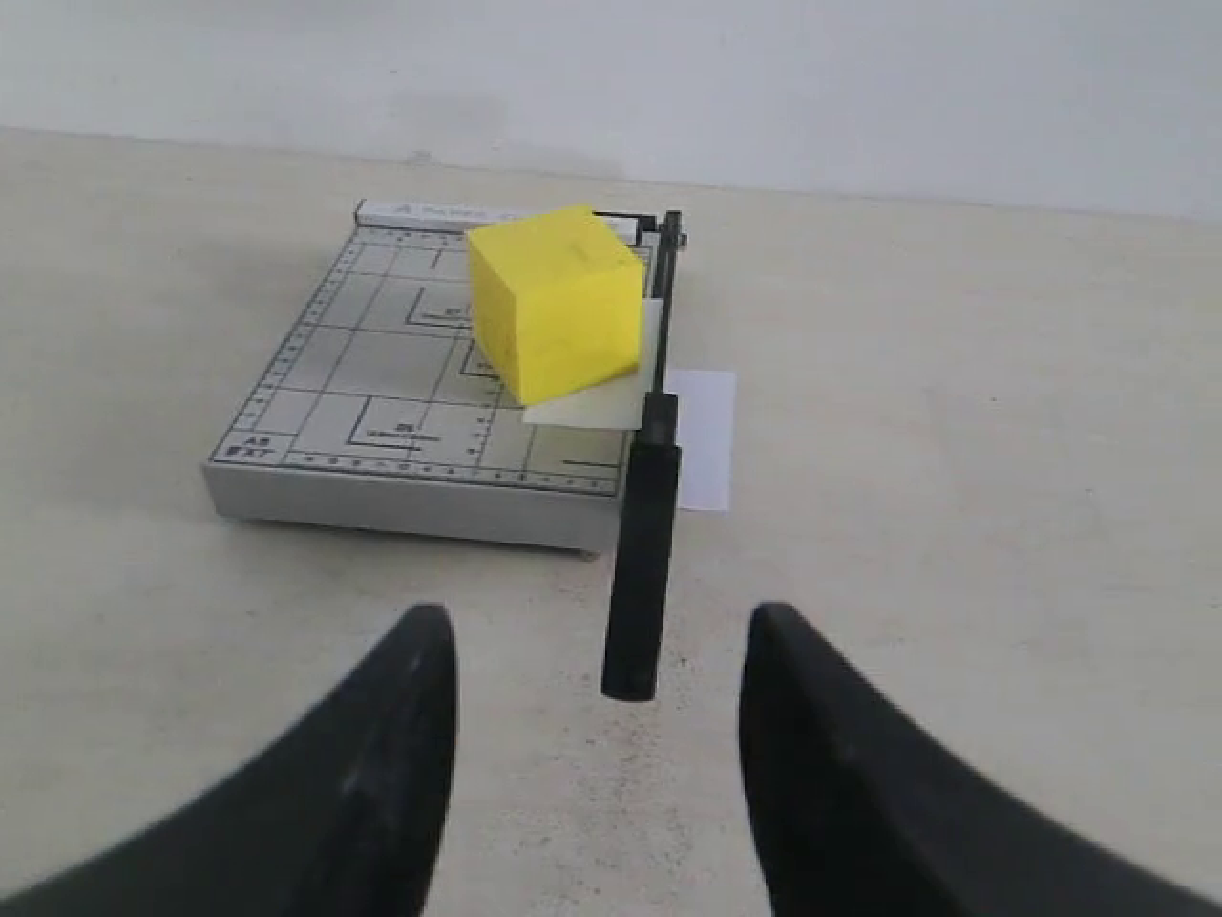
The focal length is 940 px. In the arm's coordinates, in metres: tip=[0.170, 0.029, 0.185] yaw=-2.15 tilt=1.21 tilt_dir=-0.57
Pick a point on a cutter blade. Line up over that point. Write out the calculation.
Cutter blade: at (644, 545)
Spot straight below the gripper: below the picture
Error right in the picture ≈ 0.015 m
Error up in the picture ≈ 0.146 m
Picture right, in the arm's axes = (cos(yaw), sin(yaw)) = (cos(-2.15), sin(-2.15)) = (-0.547, -0.837)
Picture up, in the arm's axes = (-sin(yaw), cos(yaw)) = (0.837, -0.547)
Move = error right · picture right + error up · picture up = 0.015 · (-0.547, -0.837) + 0.146 · (0.837, -0.547) = (0.114, -0.092) m
Target = tip + move = (0.170, 0.029) + (0.114, -0.092) = (0.284, -0.063) m
Length of the move = √(0.114² + (-0.092)²) = 0.146 m
Lined up to begin with (within 0.02 m)? 0.146 ≥ 0.02, so no
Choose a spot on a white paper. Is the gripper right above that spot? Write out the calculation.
White paper: at (707, 442)
Spot straight below the gripper: below the picture
Error right in the picture ≈ 0.051 m
Error up in the picture ≈ 0.272 m
Picture right, in the arm's axes = (cos(yaw), sin(yaw)) = (cos(-2.15), sin(-2.15)) = (-0.547, -0.837)
Picture up, in the arm's axes = (-sin(yaw), cos(yaw)) = (0.837, -0.547)
Move = error right · picture right + error up · picture up = 0.051 · (-0.547, -0.837) + 0.272 · (0.837, -0.547) = (0.200, -0.191) m
Target = tip + move = (0.170, 0.029) + (0.200, -0.191) = (0.370, -0.162) m
Length of the move = √(0.200² + (-0.191)²) = 0.277 m
Lined up (within 0.02 m)? 0.277 ≥ 0.02, so no
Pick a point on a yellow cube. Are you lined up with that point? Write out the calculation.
Yellow cube: at (556, 298)
Spot straight below the gripper: below the picture
Error right in the picture ≈ -0.020 m
Error up in the picture ≈ 0.261 m
Picture right, in the arm's axes = (cos(yaw), sin(yaw)) = (cos(-2.15), sin(-2.15)) = (-0.547, -0.837)
Picture up, in the arm's axes = (-sin(yaw), cos(yaw)) = (0.837, -0.547)
Move = error right · picture right + error up · picture up = -0.020 · (-0.547, -0.837) + 0.261 · (0.837, -0.547) = (0.229, -0.126) m
Target = tip + move = (0.170, 0.029) + (0.229, -0.126) = (0.399, -0.097) m
Length of the move = √(0.229² + (-0.126)²) = 0.261 m
Lined up (within 0.02 m)? 0.261 ≥ 0.02, so no
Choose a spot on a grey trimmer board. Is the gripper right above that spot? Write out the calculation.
Grey trimmer board: at (384, 392)
Spot straight below the gripper: below the picture
Error right in the picture ≈ -0.100 m
Error up in the picture ≈ 0.263 m
Picture right, in the arm's axes = (cos(yaw), sin(yaw)) = (cos(-2.15), sin(-2.15)) = (-0.547, -0.837)
Picture up, in the arm's axes = (-sin(yaw), cos(yaw)) = (0.837, -0.547)
Move = error right · picture right + error up · picture up = -0.100 · (-0.547, -0.837) + 0.263 · (0.837, -0.547) = (0.275, -0.060) m
Target = tip + move = (0.170, 0.029) + (0.275, -0.060) = (0.445, -0.031) m
Length of the move = √(0.275² + (-0.060)²) = 0.281 m
Lined up (within 0.02 m)? 0.281 ≥ 0.02, so no
